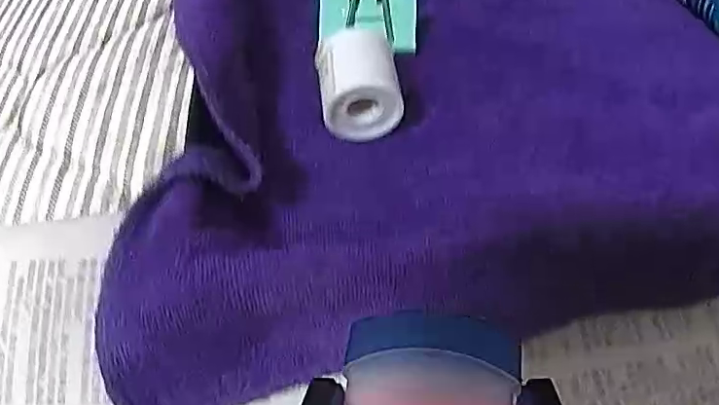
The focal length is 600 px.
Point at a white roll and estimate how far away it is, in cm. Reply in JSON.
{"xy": [360, 101], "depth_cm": 21.2}
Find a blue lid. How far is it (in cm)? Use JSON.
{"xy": [414, 330], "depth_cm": 11.5}
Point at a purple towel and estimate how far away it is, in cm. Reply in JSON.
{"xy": [587, 154], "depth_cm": 22.6}
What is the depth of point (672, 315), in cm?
19.6
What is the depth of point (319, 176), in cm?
20.8
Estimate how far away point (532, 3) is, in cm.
27.9
